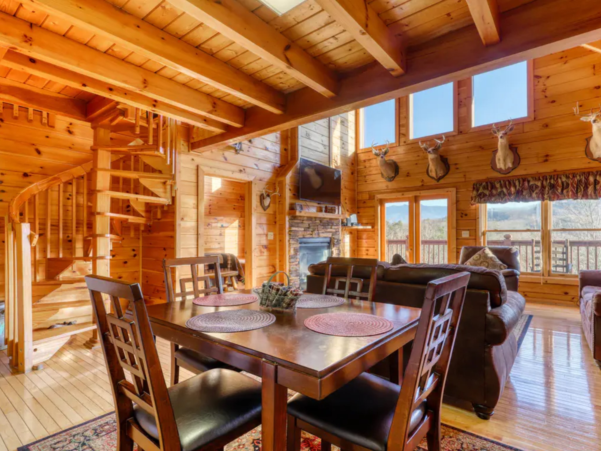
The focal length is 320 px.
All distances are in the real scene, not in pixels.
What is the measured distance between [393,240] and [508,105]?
327cm

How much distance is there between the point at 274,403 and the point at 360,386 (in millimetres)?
489

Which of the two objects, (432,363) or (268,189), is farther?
(268,189)

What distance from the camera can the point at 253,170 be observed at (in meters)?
5.31

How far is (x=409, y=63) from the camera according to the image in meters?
2.29

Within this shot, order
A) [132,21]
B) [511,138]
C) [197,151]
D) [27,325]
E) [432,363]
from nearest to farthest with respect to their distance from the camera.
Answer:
[432,363] → [132,21] → [27,325] → [197,151] → [511,138]

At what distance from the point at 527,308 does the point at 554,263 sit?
1048 mm

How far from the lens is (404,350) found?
222 cm

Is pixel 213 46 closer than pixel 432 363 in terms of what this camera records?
No

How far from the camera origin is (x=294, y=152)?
5.91 m

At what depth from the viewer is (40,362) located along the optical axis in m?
2.93

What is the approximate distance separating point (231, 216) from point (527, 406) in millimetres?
5695

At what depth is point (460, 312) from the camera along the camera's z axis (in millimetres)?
1292

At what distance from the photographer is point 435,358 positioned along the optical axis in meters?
1.24

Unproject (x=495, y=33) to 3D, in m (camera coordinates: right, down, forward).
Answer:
(1.13, -1.11, 1.84)

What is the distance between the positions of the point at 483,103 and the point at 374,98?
15.2 ft

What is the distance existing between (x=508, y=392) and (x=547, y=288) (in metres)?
3.90

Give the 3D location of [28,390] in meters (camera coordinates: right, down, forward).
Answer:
(-2.02, 1.23, 2.46)

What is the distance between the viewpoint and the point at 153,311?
5.74 feet

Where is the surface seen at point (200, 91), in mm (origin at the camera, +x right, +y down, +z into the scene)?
(-912, -1235, 2995)

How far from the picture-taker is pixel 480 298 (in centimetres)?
196

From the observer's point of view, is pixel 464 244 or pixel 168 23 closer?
pixel 168 23

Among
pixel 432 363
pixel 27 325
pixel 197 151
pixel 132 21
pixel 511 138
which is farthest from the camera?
pixel 511 138
